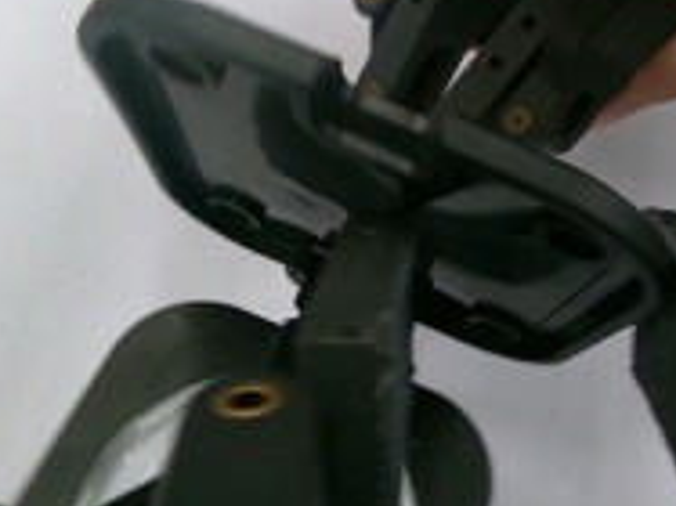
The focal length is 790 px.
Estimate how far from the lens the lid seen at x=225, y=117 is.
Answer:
About 9.8cm
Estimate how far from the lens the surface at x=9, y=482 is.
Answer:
About 21.4cm
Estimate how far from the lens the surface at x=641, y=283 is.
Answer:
About 8.9cm
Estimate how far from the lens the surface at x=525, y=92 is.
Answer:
About 15.6cm
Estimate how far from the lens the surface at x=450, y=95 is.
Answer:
About 16.5cm
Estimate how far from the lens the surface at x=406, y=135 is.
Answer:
About 8.6cm
